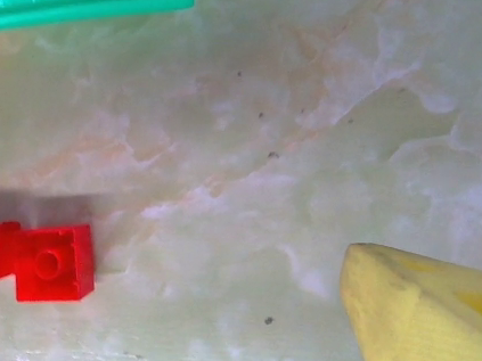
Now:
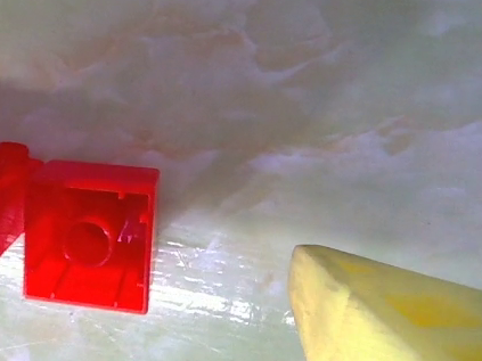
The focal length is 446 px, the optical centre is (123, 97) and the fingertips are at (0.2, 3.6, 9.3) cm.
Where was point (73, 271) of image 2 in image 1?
[42, 283]
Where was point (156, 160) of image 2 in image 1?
[90, 220]
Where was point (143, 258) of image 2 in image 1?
[75, 267]
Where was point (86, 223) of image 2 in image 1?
[45, 253]
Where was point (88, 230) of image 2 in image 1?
[47, 257]
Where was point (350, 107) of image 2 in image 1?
[187, 174]
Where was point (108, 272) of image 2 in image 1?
[60, 280]
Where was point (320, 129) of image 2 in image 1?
[174, 189]
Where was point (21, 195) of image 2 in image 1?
[12, 243]
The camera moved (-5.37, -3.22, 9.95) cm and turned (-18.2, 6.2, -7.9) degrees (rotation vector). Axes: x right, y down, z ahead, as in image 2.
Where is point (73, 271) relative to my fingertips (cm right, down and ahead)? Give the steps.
In image 1: (42, 283)
Lens distortion: small
With the camera's turn undone = (42, 283) rotated by (18.2, -6.2, 7.9) degrees = (-16, 119)
Shift in y = 119 - 271 = -152 px
Pixels from centre = 119 - 97 = 22 px
Depth = (focal length * move down - pixels from centre * move ahead) / shift = (446 * (-3.22) - 22 * 9.95) / (-152) = (-1436.12 - 218.9) / (-152) = -1655.02 / (-152) = 10.9 cm
Right of the camera = (x - centre x) * depth / focal length = (73 - 123) * 10.9 / 446 = -1.2 cm
Down from the camera = (y - centre y) * depth / focal length = (271 - 97) * 10.9 / 446 = 4.3 cm
Offset = (right, down, depth) - fingertips = (-1.2, 4.3, 10.9) - (0.2, 3.6, 9.3) = (-1.4, 0.7, 1.6) cm
Between the fingers? maybe
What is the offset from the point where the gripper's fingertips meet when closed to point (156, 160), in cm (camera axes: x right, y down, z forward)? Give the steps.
In image 1: (90, 220)
Lens distortion: small
With the camera's turn undone = (90, 220) rotated by (18.2, -6.2, 7.9) degrees = (36, 67)
Shift in x = 36 - 156 = -120 px
Pixels from centre = 36 - 123 = -87 px
Depth = (focal length * move right - pixels from centre * move ahead) / shift = (446 * (-5.37) - (-87) * 9.95) / (-120) = (-2395.02 - (-865.65)) / (-120) = -1529.37 / (-120) = 12.7 cm
Right of the camera = (x - centre x) * depth / focal length = (156 - 123) * 12.7 / 446 = 0.9 cm
Down from the camera = (y - centre y) * depth / focal length = (160 - 97) * 12.7 / 446 = 1.8 cm
Offset = (right, down, depth) - fingertips = (0.9, 1.8, 12.7) - (0.2, 3.6, 9.3) = (0.7, -1.8, 3.4) cm
Between the fingers? no
